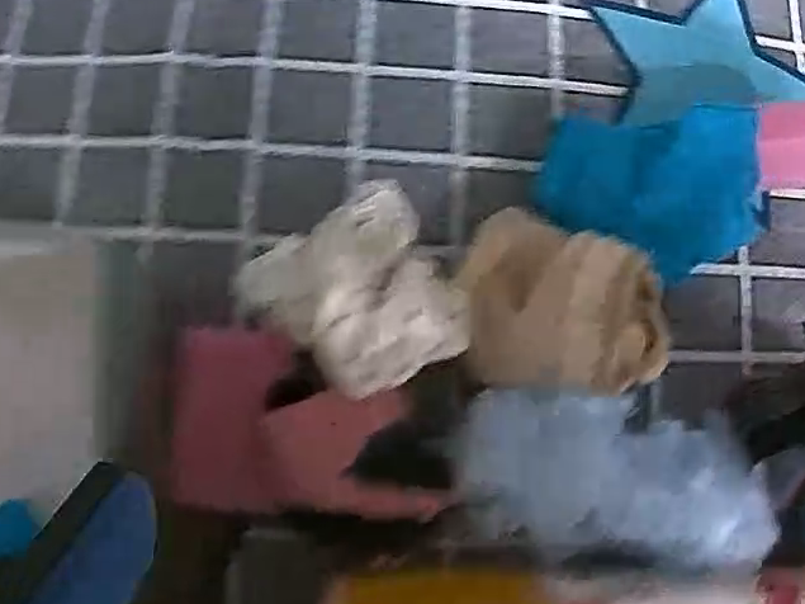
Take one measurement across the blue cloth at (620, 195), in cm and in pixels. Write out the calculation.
Actual span ≈ 8.5 cm
Edge pixels: (534, 199), (759, 191)
Span in the image = √((759 − 534)² + (199 − 191)²) = 225 px
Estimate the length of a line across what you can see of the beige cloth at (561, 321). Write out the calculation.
Actual span ≈ 5.2 cm
Edge pixels: (557, 386), (567, 235)
Span in the image = √((567 − 557)² + (386 − 235)²) = 151 px
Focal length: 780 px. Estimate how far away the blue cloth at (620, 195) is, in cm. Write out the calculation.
Distance from the camera = focal length × actual span ÷ span in the image = 780 × 8.5 ÷ 225 = 29.5 cm
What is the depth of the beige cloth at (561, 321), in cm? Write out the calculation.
Distance from the camera = focal length × actual span ÷ span in the image = 780 × 5.2 ÷ 151 = 26.9 cm
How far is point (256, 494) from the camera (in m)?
0.262
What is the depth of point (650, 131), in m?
0.281
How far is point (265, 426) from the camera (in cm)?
24.3
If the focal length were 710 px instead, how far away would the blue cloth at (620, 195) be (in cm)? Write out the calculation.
Distance from the camera = focal length × actual span ÷ span in the image = 710 × 8.5 ÷ 225 = 26.8 cm
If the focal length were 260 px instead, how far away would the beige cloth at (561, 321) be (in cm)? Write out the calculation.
Distance from the camera = focal length × actual span ÷ span in the image = 260 × 5.2 ÷ 151 = 9.0 cm
